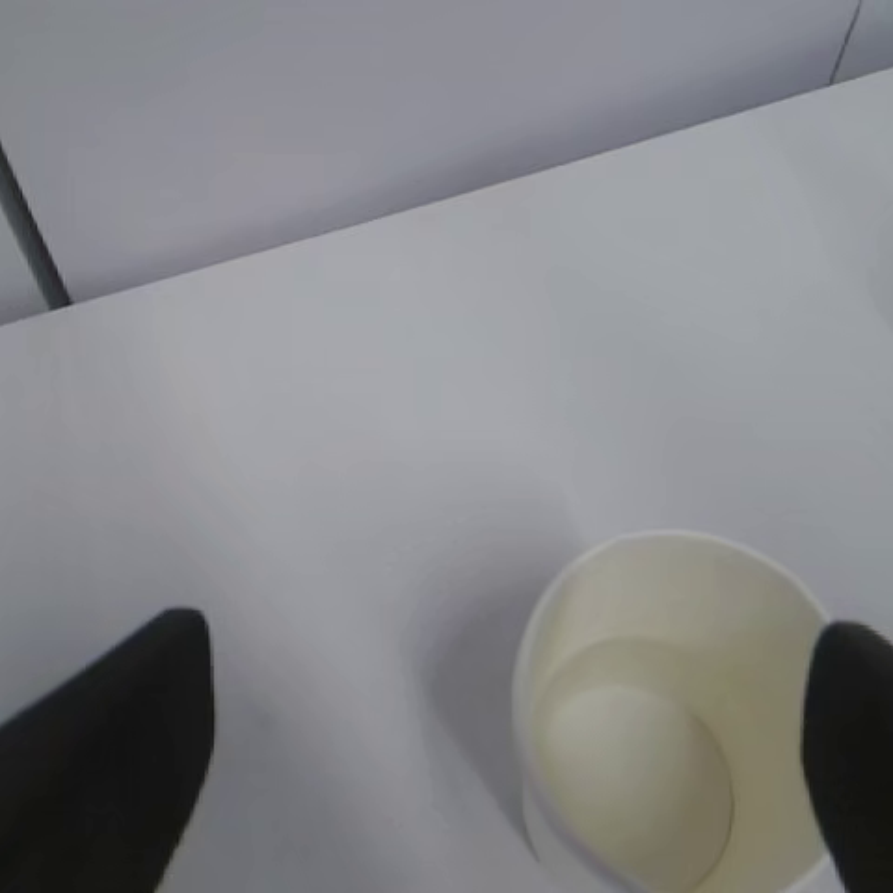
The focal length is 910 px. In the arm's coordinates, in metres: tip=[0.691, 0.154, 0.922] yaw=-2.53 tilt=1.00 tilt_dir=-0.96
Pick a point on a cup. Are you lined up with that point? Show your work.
Cup: at (674, 746)
Going straight down, the gripper lands at: (508, 875)
Offset right in the picture ≈ 0.047 m
Offset up in the picture ≈ 0.034 m
Picture right, in the arm's axes = (cos(yaw), sin(yaw)) = (cos(-2.53), sin(-2.53)) = (-0.819, -0.574)
Picture up, in the arm's axes = (-sin(yaw), cos(yaw)) = (0.574, -0.819)
Move = offset right × picture right + offset up × picture up = 0.047 × (-0.819, -0.574) + 0.034 × (0.574, -0.819) = (-0.019, -0.055) m
Goal = tip + move = (0.691, 0.154) + (-0.019, -0.055) = (0.672, 0.099) m
Distance to move = √((-0.019)² + (-0.055)²) = 0.058 m
Lined up (within 0.02 m)? 0.058 ≥ 0.02, so no
